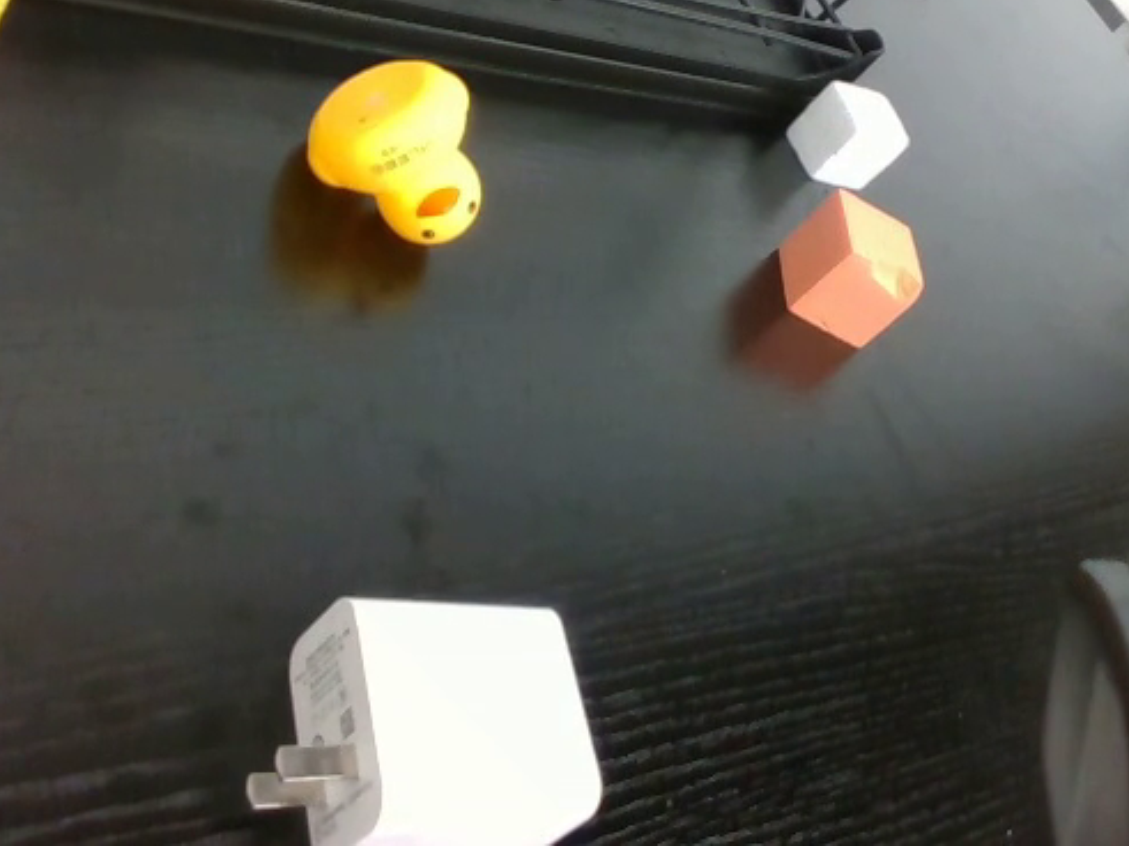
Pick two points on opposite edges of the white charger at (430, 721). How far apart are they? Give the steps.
True span ≈ 5.9 cm
Endpoints: (295, 721), (587, 721)
Span in the image = 587 - 295 = 292 px
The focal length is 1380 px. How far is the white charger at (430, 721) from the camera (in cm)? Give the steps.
Depth = focal length * true span / span in the image = 1380 * 5.9 / 292 = 27.9 cm
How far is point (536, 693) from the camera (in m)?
0.287
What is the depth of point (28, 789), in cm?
24.6
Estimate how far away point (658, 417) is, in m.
0.421
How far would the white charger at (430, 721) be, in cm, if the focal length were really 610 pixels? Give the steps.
Depth = focal length * true span / span in the image = 610 * 5.9 / 292 = 12.3 cm
